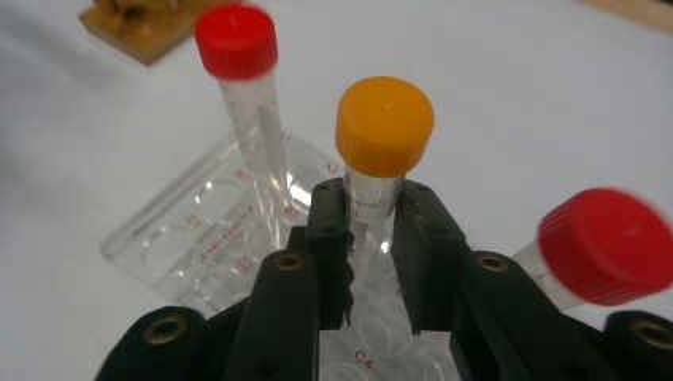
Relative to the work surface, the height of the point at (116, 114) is 0.000 meters.
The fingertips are 0.082 meters off the work surface.
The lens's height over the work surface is 0.182 meters.
